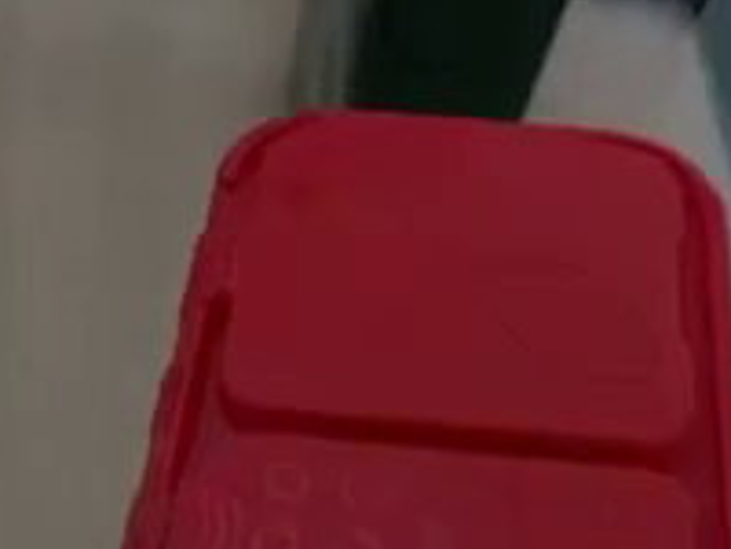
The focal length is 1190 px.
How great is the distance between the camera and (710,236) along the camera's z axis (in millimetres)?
101

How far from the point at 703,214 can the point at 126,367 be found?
131 mm

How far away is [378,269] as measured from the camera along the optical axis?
0.320 feet

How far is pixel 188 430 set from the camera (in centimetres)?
9.0

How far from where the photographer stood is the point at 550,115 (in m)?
0.272

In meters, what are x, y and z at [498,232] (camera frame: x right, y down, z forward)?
(0.011, -0.003, 0.099)

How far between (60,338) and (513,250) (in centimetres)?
13.2

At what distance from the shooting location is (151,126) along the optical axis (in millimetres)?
249

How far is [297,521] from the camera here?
8.6 cm

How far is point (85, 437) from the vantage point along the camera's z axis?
200 millimetres

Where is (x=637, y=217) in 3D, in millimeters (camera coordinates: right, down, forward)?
(22, -4, 100)

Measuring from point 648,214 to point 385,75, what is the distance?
0.112 m

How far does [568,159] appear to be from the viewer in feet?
0.342

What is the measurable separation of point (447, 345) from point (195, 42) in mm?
188

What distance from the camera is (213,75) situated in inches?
10.31

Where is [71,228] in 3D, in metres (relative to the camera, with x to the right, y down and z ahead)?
(-0.057, -0.008, 0.228)

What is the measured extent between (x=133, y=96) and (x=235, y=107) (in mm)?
21
